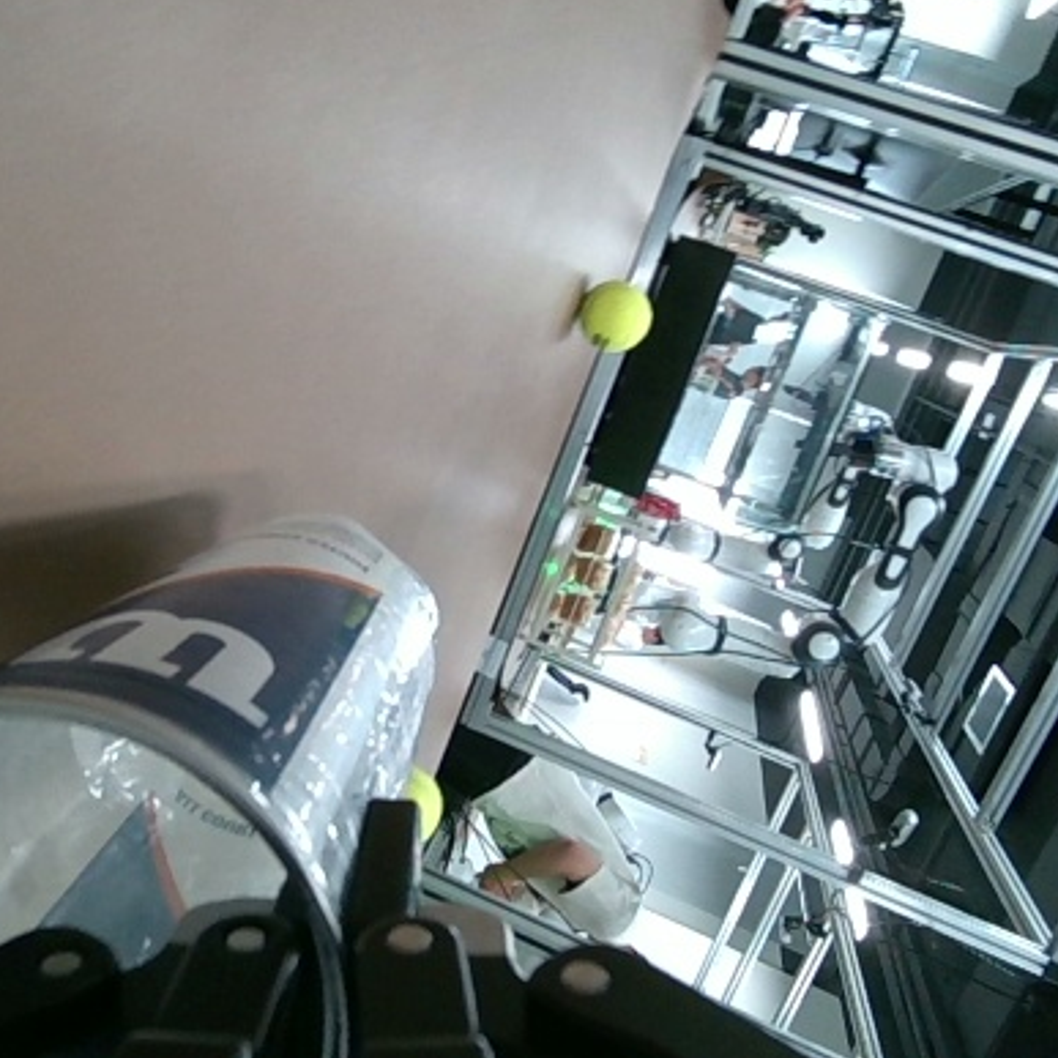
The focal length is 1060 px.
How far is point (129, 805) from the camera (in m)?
0.205
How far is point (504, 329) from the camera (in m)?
0.670
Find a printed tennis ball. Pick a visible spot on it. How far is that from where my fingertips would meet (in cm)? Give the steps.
Where the fingertips would meet: pixel (360, 899), depth: about 16.4 cm
Printed tennis ball: pixel (616, 315), depth: about 99.2 cm
Ahead = object depth - fingertip depth = 99.2 - 16.4 = 82.8 cm
Right of the fingertips: about 18.8 cm
Down from the fingertips: about -23.3 cm
Total distance = sqrt(ahead^2 + right^2 + down^2) = sqrt(82.8^2 + 18.8^2 + (-23.3)^2) = 88.0 cm
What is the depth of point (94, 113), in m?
0.184
